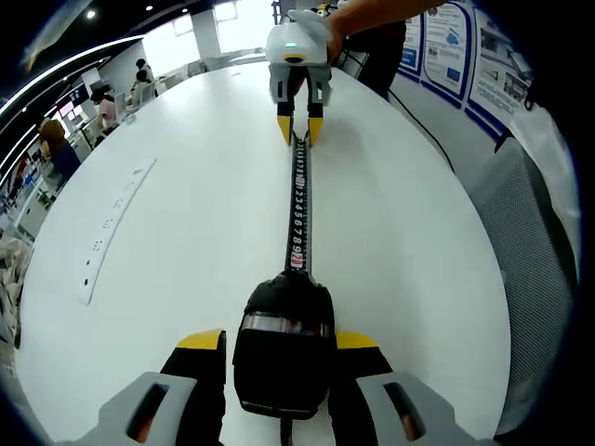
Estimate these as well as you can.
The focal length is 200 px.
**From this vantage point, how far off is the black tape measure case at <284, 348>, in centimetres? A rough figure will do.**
7

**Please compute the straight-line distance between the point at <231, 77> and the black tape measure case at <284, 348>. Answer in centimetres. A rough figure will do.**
114

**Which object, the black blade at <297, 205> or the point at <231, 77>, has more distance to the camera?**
point at <231, 77>

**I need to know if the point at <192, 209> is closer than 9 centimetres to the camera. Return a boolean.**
False

